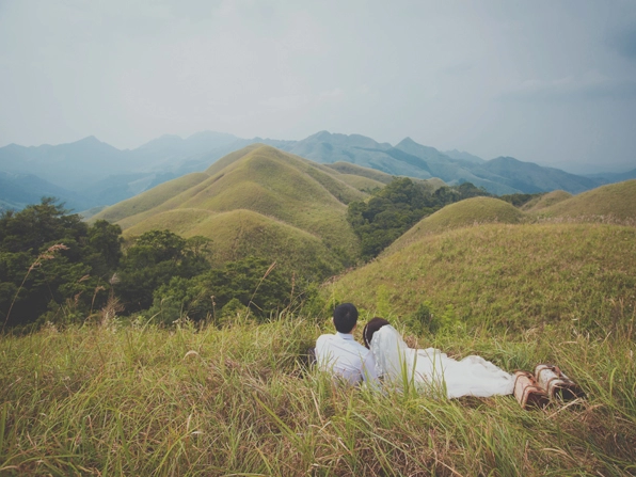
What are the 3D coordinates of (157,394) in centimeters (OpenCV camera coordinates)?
(-137, 133, 258)

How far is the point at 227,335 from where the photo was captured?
4.04 meters

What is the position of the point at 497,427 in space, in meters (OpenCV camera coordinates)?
(1.25, 1.31, 1.99)

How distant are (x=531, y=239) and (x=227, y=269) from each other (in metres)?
15.8

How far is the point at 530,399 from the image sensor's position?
2.54 meters

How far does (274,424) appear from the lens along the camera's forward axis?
93.2 inches

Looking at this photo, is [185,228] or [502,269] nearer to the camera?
[502,269]

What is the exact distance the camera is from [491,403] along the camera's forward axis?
8.95 ft

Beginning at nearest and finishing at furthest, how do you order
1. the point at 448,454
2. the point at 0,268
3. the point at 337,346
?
the point at 448,454 < the point at 337,346 < the point at 0,268

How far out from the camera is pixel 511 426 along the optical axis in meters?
2.16

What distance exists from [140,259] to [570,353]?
881 inches

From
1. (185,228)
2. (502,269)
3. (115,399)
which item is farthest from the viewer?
(185,228)

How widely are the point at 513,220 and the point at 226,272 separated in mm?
30048

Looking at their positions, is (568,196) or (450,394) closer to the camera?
(450,394)

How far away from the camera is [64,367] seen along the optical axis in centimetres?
298

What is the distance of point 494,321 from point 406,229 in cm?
3570

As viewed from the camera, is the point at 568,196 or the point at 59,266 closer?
the point at 59,266

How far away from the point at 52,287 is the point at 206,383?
61.9ft

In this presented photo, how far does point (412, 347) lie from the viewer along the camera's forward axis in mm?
4304

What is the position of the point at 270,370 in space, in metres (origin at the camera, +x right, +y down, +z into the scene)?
(-0.50, 1.42, 3.20)

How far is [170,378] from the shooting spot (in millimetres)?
2876

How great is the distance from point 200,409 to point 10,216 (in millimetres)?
29442

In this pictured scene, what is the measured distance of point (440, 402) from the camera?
2.48 m
